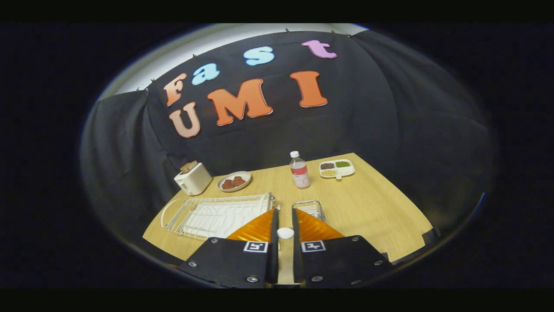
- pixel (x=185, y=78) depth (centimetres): 54.2
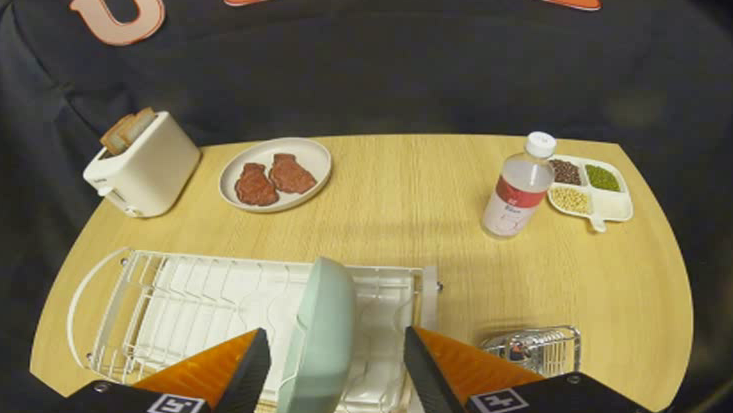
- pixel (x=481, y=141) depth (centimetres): 53.7
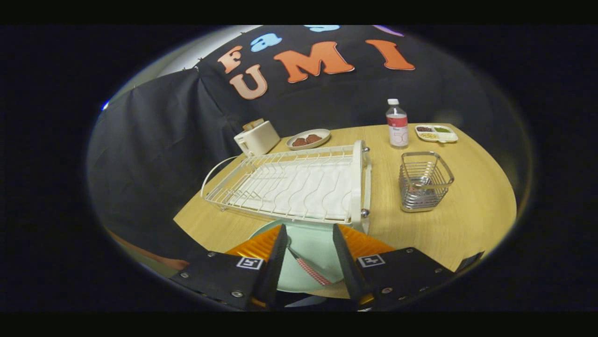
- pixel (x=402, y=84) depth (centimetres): 40.9
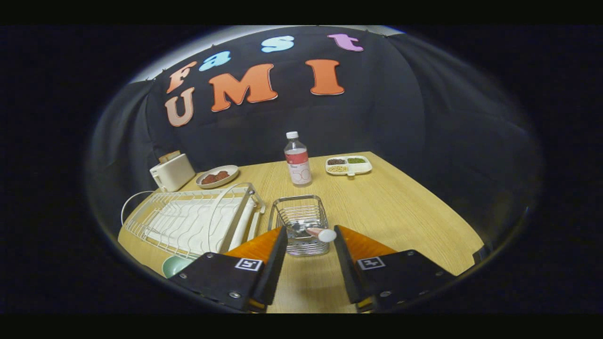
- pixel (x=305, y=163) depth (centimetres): 40.3
